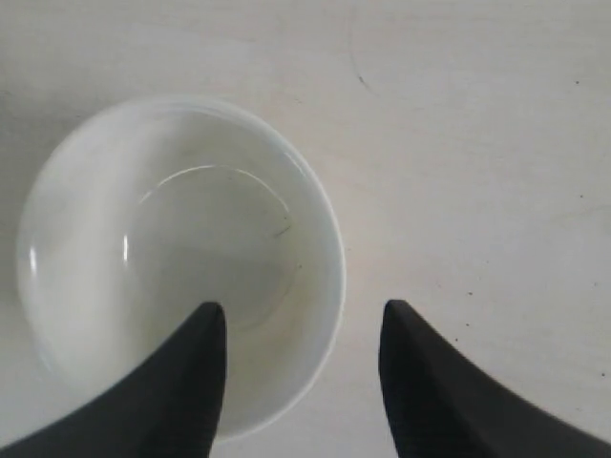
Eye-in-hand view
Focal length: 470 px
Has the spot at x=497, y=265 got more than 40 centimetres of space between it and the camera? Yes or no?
No.
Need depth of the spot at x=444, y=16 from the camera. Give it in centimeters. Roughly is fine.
20 centimetres.
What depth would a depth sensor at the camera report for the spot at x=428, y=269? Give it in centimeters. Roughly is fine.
21 centimetres.
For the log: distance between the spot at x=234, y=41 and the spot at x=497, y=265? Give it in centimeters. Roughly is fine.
16 centimetres.
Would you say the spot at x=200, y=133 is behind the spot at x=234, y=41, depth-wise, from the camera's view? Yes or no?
No.
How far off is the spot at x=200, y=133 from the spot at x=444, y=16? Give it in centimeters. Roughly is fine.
11 centimetres.
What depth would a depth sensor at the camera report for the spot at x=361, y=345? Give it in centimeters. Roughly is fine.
22 centimetres.
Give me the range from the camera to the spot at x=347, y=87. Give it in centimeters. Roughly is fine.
21 centimetres.
